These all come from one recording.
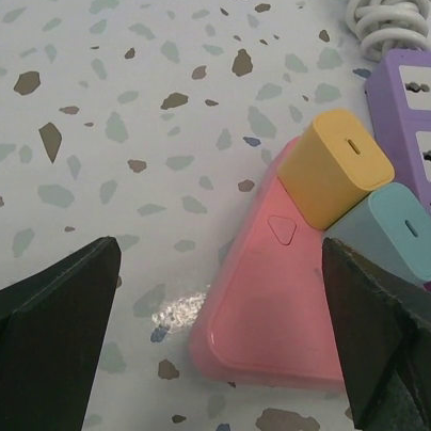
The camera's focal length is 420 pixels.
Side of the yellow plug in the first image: right.
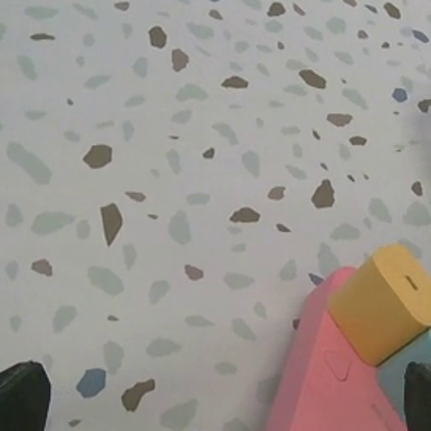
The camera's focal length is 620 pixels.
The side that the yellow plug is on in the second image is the right.
